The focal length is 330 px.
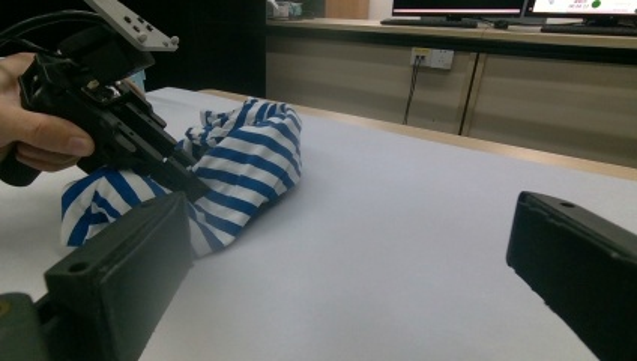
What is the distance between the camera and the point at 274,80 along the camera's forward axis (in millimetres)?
1785

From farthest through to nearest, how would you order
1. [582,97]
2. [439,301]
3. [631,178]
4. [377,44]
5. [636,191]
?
[377,44]
[582,97]
[631,178]
[636,191]
[439,301]

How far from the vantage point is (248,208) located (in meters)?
0.255

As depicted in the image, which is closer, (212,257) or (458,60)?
(212,257)

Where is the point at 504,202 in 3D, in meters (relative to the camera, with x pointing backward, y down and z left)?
(-0.297, 0.021, -0.170)

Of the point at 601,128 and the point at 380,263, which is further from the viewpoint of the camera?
the point at 601,128

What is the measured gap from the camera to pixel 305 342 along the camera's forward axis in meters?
0.174

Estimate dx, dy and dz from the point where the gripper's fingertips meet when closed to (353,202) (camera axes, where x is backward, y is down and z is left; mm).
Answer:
(-182, 14, -23)

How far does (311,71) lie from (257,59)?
0.345 metres

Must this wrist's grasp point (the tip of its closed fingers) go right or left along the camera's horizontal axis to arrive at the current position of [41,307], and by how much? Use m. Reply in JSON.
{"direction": "left", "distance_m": 0.055}

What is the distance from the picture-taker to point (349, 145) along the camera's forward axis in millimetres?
410

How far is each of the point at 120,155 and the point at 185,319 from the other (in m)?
0.125

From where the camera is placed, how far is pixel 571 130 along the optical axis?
1211 millimetres

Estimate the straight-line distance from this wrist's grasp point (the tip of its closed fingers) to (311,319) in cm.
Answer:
10.5

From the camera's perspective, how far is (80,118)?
224mm

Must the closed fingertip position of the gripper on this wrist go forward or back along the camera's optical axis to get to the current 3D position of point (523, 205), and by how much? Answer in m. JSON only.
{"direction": "back", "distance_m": 0.029}

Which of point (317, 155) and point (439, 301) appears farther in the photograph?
point (317, 155)

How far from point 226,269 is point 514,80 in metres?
1.390

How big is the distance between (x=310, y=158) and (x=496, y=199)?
19.3 centimetres

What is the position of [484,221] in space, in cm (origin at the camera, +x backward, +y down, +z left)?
(-26.9, 3.5, -13.8)

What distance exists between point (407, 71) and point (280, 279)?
138.0cm

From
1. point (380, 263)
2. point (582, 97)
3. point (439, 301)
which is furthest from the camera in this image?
point (582, 97)

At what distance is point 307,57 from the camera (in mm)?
1630

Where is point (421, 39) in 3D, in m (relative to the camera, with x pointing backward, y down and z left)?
(-1.316, -0.565, -0.417)

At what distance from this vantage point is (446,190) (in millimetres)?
313

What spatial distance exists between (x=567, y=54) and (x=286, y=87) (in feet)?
4.004

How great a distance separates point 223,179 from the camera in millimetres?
261
